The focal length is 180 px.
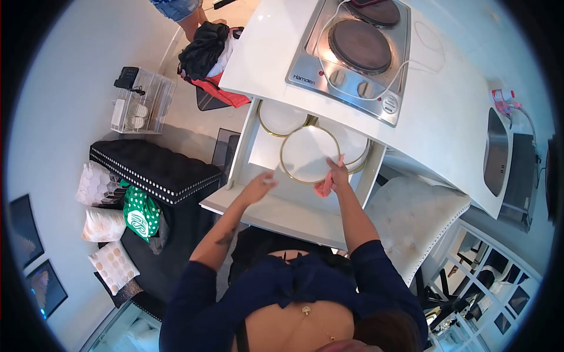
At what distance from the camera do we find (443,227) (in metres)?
0.387

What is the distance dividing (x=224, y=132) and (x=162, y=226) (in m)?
0.770

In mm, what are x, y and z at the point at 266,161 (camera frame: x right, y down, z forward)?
(-76, -85, 805)

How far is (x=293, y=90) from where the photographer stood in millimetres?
380

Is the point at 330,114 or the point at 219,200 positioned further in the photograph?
the point at 219,200

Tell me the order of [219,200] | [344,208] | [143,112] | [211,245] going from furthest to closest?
[143,112], [219,200], [344,208], [211,245]

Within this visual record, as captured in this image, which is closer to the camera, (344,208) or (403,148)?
(403,148)

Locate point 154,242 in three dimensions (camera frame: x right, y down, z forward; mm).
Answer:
(-768, 368, 823)

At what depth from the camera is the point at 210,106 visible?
3.935 ft

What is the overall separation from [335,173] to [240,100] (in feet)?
2.993

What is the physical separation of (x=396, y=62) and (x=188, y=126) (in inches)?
55.36

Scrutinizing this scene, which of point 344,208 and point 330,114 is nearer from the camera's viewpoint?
point 330,114

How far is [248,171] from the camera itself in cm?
79.8

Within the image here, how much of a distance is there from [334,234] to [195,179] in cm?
74.2

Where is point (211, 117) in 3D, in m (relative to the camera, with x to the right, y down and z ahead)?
(-0.544, -0.475, 1.228)

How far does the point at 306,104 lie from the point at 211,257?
414mm

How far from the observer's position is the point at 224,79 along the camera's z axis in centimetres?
37.9

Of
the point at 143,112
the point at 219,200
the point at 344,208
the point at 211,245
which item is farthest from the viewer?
the point at 143,112

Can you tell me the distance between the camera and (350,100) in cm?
36.1

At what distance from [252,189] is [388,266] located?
1.249 feet

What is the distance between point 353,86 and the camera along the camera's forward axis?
0.354 m

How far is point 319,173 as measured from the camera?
0.606 metres

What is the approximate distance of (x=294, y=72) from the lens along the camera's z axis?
1.177ft
